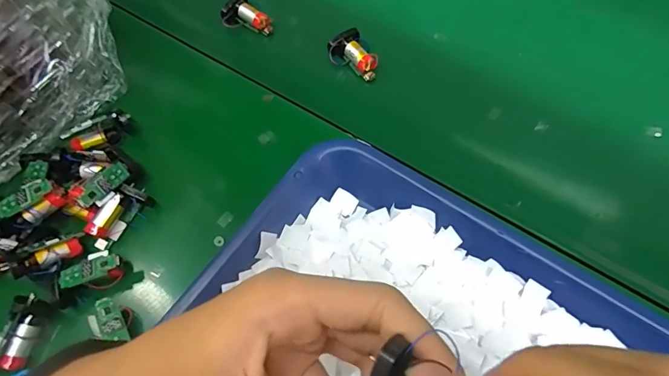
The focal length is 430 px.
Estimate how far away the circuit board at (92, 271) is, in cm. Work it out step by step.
Opposite edges: (57, 281), (120, 258)
Actual span ≈ 4.8 cm
Apparent span = √((120 − 57)² + (281 − 258)²) = 67 px
Distance from the camera = focal length × actual span / apparent span = 430 × 4.8 / 67 = 30.8 cm
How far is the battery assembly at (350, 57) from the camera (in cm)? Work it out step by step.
Opposite edges: (337, 34), (372, 81)
Actual span ≈ 5.4 cm
Apparent span = √((372 − 337)² + (81 − 34)²) = 59 px
Distance from the camera = focal length × actual span / apparent span = 430 × 5.4 / 59 = 39.4 cm
